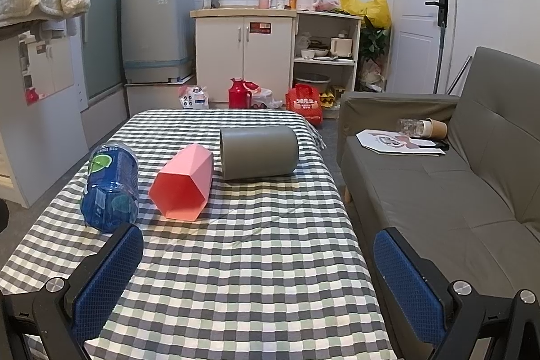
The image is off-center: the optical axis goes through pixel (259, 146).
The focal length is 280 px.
[request] Find the lime label in the camera frame (x right, y up, z forward) and report its coordinates in centimetres.
[reply] (-19.1, -1.8, 28.9)
